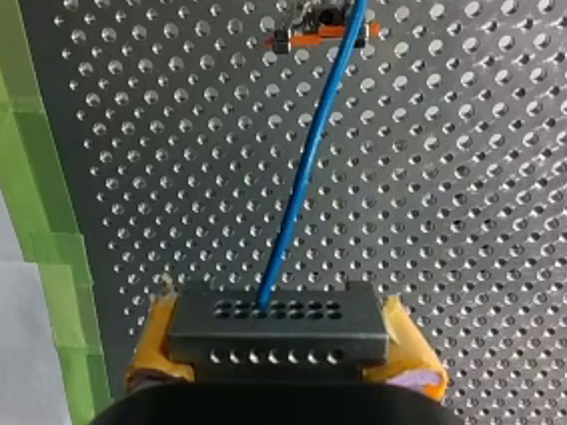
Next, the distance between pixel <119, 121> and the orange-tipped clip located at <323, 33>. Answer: 230 millimeters
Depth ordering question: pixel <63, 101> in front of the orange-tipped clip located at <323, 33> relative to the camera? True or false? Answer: False
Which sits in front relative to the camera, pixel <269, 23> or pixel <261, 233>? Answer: Pixel <269, 23>
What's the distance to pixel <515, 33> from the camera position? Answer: 359 millimeters
